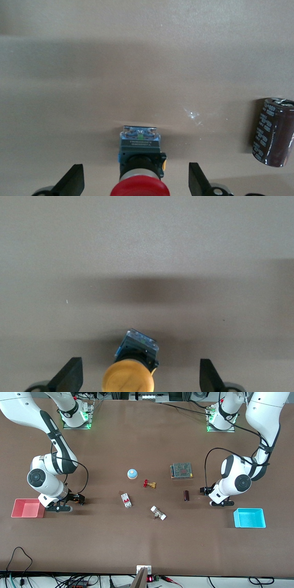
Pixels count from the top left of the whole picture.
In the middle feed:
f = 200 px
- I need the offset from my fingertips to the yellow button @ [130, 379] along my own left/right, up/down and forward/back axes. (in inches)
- Left by 0.3 inches / down by 0.0 inches / back by 0.9 inches.
